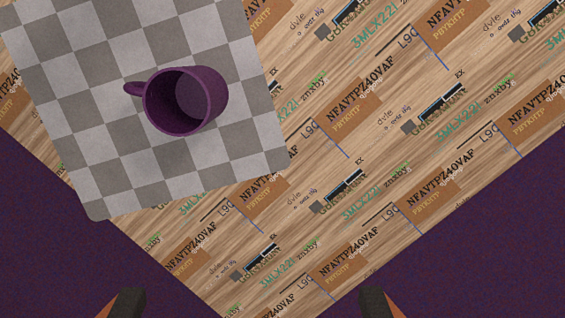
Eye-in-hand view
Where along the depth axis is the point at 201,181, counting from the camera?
491 millimetres

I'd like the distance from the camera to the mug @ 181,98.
458 millimetres

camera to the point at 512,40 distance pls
426 millimetres

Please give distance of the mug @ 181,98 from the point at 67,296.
1309 millimetres

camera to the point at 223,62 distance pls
447 millimetres

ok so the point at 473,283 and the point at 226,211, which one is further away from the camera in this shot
the point at 473,283

